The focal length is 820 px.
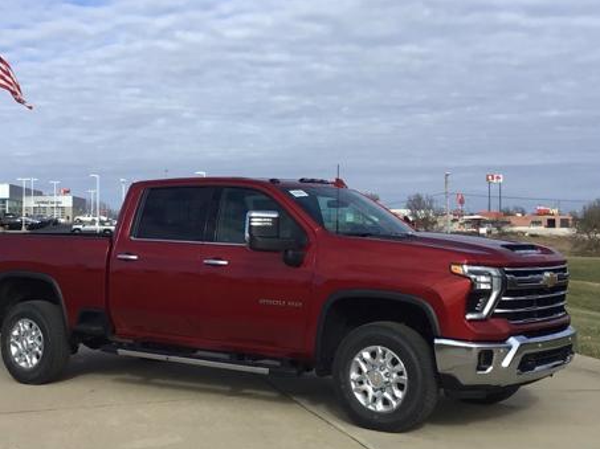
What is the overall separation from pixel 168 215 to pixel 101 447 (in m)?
2.33

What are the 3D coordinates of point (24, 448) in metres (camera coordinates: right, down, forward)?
(-1.93, 1.57, 5.69)

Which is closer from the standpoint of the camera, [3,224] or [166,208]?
[166,208]

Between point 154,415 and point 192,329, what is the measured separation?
0.78m

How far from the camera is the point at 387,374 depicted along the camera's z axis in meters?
6.15

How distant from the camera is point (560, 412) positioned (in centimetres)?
708

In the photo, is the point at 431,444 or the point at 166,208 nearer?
the point at 431,444

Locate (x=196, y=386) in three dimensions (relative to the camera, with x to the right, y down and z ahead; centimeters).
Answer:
(-98, 152, 774)

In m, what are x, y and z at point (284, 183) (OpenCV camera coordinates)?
(-0.14, -0.36, 7.15)

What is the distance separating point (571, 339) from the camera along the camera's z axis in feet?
21.7

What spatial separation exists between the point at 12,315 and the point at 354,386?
3627 millimetres

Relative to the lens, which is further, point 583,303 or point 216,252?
point 583,303

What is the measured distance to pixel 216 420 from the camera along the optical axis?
647cm

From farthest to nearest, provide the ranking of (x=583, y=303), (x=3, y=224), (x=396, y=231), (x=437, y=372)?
(x=3, y=224)
(x=583, y=303)
(x=396, y=231)
(x=437, y=372)

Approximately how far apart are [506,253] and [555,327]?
921 mm

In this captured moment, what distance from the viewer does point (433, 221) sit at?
3428 cm

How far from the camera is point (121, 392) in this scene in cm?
746

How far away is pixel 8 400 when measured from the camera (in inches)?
280

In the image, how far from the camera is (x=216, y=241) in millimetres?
6967

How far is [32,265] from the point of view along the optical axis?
307 inches

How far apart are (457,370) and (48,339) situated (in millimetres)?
3888

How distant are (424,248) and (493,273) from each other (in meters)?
0.52

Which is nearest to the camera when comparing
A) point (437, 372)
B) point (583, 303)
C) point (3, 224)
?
point (437, 372)
